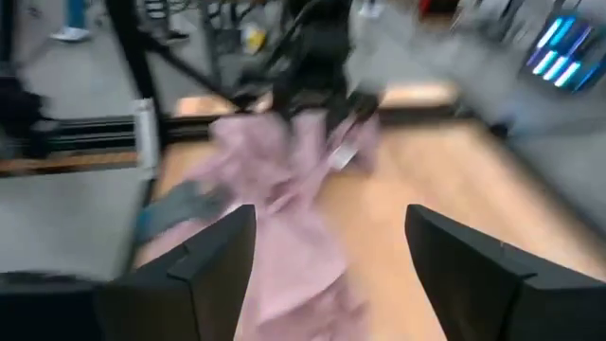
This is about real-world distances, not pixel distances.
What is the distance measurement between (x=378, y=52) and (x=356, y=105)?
2879mm

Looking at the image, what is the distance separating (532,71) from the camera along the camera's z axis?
2.747 m

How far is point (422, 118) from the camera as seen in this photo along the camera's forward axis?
0.732 metres

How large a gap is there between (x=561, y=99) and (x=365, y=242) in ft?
9.244

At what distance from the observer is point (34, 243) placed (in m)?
0.468

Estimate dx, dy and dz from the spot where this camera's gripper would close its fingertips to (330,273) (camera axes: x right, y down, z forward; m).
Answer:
(0.025, 0.110, 0.275)

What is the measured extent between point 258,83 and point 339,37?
11.1 cm

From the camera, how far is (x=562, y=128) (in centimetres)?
212.7

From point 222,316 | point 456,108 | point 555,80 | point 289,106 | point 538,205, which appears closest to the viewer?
point 222,316

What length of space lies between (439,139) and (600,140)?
2172 mm

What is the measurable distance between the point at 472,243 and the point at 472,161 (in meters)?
0.636

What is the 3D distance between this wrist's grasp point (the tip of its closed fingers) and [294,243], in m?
0.304

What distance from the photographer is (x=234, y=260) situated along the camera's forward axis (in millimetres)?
82

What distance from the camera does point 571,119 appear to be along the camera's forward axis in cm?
220.7

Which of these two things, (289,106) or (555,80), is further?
(555,80)

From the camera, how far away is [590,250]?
0.480 meters

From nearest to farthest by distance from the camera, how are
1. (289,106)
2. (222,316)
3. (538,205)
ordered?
(222,316)
(289,106)
(538,205)

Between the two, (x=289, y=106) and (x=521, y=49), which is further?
(x=521, y=49)

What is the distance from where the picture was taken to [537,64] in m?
2.706

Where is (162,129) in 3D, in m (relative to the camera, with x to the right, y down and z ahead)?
(-0.285, -0.084, 0.625)

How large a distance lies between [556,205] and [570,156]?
1842 millimetres

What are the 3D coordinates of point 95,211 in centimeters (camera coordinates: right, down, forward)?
(-34.9, 7.0, 51.5)

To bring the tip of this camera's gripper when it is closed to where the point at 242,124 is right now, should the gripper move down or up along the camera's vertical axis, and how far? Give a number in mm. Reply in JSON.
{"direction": "up", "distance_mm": 101}

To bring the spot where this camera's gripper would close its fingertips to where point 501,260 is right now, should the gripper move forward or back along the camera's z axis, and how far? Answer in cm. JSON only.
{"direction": "back", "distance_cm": 4.4}

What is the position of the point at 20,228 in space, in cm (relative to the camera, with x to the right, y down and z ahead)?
(-45.2, 9.4, 48.8)

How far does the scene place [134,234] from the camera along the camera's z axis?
479 mm

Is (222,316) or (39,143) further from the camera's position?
(39,143)
